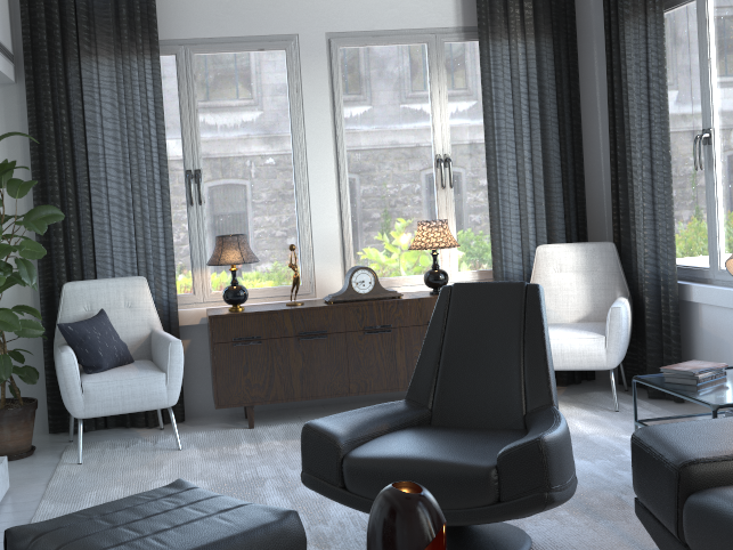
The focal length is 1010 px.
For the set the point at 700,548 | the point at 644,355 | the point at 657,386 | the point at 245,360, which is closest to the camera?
the point at 700,548

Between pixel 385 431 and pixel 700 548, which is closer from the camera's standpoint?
pixel 700 548

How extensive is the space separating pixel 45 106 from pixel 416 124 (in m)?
2.05

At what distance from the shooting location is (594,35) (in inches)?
233

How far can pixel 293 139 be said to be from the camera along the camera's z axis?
5.62 m

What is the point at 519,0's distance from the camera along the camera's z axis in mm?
5715

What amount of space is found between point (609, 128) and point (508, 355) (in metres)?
2.58

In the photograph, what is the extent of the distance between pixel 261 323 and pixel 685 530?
288 centimetres

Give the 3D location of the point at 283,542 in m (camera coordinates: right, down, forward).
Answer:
(-0.21, 0.66, 2.50)

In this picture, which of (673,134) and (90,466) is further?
(673,134)

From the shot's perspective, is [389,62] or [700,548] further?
[389,62]

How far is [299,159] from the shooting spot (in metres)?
5.63

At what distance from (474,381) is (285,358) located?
6.08 ft

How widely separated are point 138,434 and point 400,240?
1.81 m

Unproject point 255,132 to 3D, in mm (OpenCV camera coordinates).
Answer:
(-618, -793, 5606)

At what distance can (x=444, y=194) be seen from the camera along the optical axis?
19.0 feet

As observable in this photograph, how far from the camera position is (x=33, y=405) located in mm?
4900

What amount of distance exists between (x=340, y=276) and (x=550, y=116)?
1.49 metres

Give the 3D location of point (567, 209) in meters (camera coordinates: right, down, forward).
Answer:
(1.14, -0.37, 5.78)

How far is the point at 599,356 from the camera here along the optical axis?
201 inches

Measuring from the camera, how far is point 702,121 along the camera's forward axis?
16.4 ft

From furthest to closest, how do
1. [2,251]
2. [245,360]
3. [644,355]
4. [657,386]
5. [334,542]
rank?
[644,355], [245,360], [2,251], [657,386], [334,542]

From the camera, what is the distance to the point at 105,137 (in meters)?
5.29
